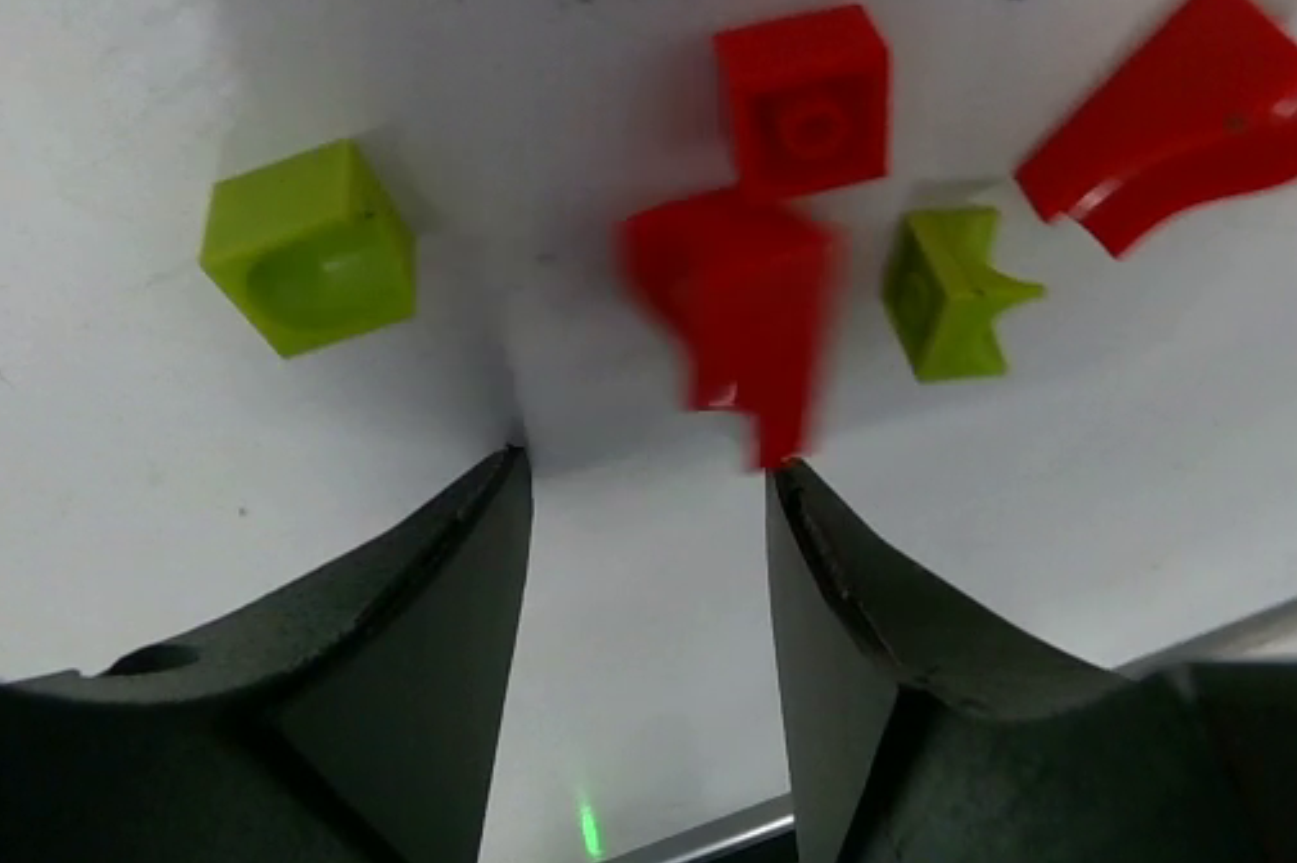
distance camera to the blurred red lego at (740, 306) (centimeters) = 11
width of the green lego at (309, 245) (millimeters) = 21
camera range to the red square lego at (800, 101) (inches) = 4
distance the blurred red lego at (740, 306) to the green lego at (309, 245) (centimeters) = 5
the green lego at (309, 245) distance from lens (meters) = 0.10
